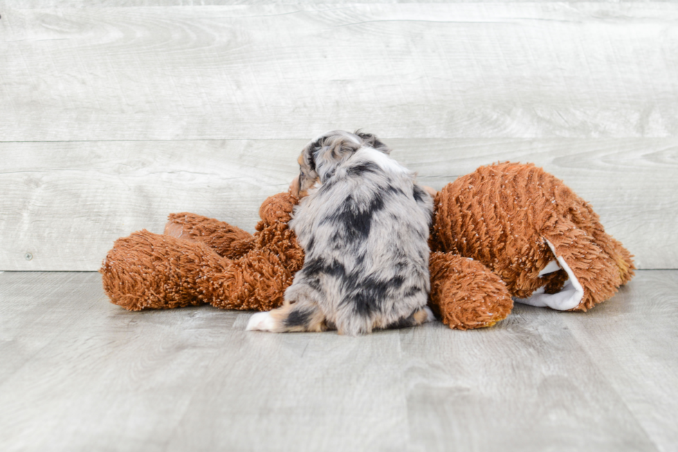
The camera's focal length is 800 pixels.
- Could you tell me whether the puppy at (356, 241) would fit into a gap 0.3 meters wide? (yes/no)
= yes
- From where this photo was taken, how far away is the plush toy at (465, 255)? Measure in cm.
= 91.0
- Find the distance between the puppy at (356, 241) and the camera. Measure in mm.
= 822
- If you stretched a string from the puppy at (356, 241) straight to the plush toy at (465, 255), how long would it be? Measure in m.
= 0.155
